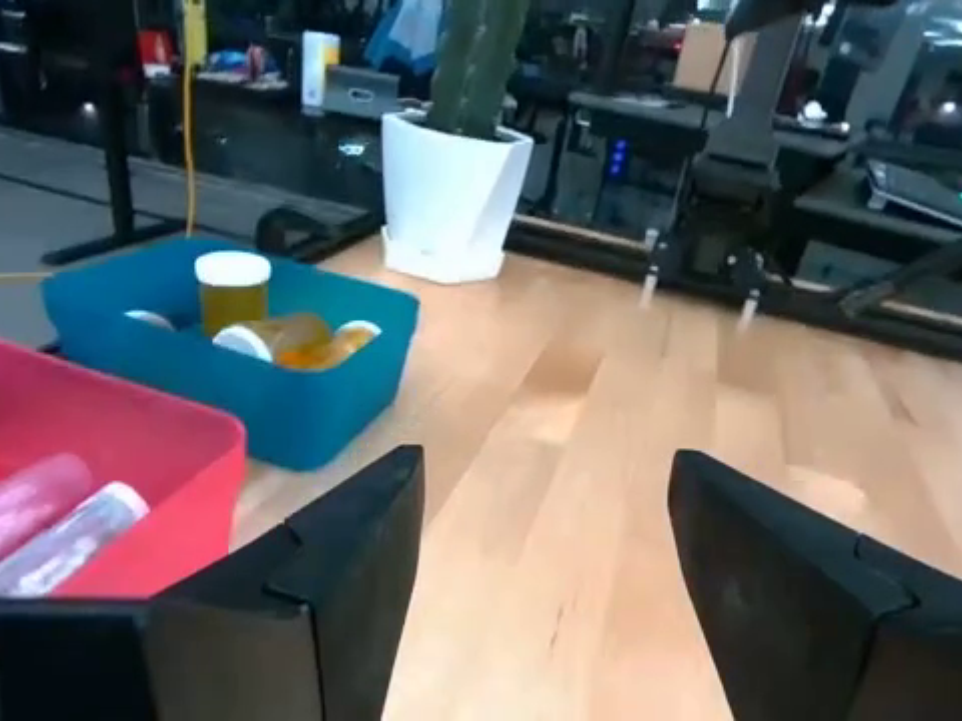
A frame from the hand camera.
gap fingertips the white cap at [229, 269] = 14.5 in
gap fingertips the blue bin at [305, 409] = 9.7 in
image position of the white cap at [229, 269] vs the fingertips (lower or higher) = higher
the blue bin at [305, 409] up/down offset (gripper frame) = down: 3.1 in
